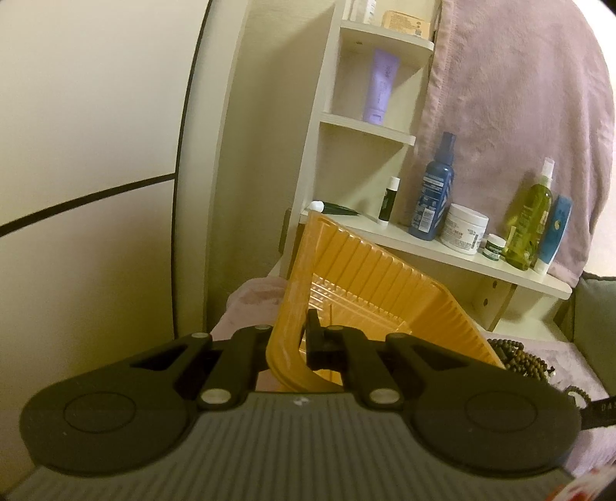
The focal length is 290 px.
farther from viewpoint the point at column 188, row 37 vs the point at column 390, row 31: The point at column 188, row 37
the point at column 374, row 254 depth value: 0.330 meters
distance the point at column 394, row 289 to the point at column 385, row 124: 0.235 meters
distance camera to the point at column 158, row 291: 0.453 meters
